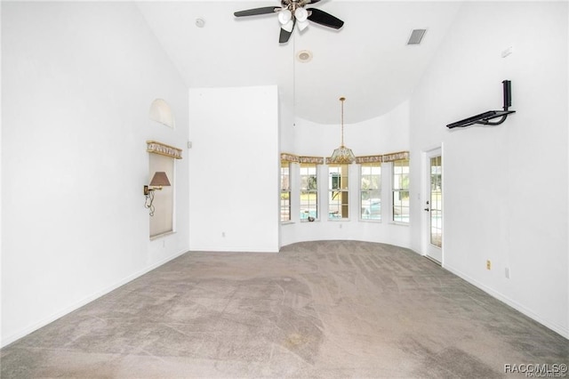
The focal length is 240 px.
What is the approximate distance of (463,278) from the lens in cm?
358

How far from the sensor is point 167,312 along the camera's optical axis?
263 cm

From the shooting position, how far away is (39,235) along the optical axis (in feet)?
7.77

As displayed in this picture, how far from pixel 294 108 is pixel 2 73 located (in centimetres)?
486

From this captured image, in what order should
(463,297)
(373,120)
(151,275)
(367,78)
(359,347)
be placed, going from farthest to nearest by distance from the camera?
(373,120) > (367,78) > (151,275) > (463,297) > (359,347)

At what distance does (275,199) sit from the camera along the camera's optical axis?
5215mm

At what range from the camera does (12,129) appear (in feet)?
7.02

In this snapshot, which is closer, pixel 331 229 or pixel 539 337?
pixel 539 337

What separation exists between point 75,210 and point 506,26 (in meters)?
5.45

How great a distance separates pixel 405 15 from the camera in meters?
3.65

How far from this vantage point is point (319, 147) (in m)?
6.64

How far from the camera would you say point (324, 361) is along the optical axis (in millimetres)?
1877

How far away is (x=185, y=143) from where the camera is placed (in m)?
5.20

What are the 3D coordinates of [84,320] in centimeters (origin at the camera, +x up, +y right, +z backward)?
(-136, -207, -249)

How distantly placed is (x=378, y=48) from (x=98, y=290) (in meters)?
5.54

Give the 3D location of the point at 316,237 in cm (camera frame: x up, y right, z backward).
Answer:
(-129, 86, -654)

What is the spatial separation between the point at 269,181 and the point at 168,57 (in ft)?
10.1

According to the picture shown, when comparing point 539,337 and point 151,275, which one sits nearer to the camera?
point 539,337

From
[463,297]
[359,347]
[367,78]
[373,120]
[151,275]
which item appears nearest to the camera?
[359,347]

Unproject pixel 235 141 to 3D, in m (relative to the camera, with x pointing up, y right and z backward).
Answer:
(1.06, -1.08, -5.28)

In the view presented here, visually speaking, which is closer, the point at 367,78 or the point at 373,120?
the point at 367,78

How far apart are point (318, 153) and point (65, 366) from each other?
19.5ft

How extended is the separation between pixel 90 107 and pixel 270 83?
3.27 meters
